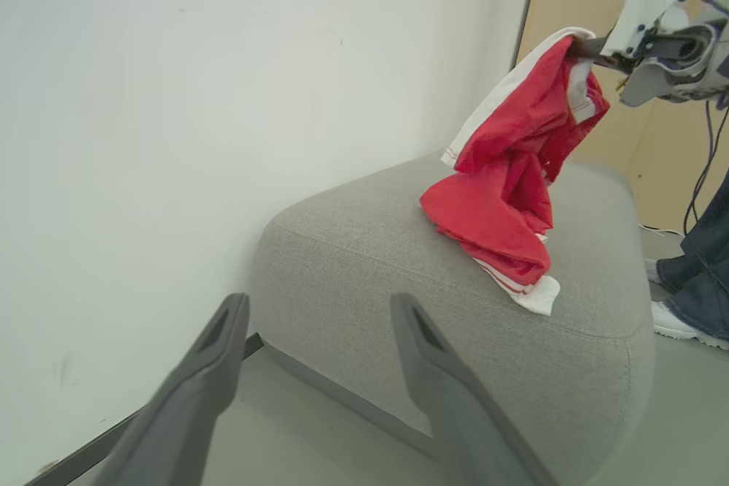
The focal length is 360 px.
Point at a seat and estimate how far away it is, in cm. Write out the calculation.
Location: (386, 240)
Endpoints: (269, 224), (654, 354)
Size in the image = sqrt((654 - 269)^2 + (354 - 224)^2) = 406 px
Physical size ≈ 50.4 cm
Depth = focal length * physical size / size in the image = 360 * 50.4 / 406 = 44.7 cm
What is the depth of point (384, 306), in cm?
44.7
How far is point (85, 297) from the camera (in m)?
0.43
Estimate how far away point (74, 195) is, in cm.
38.3
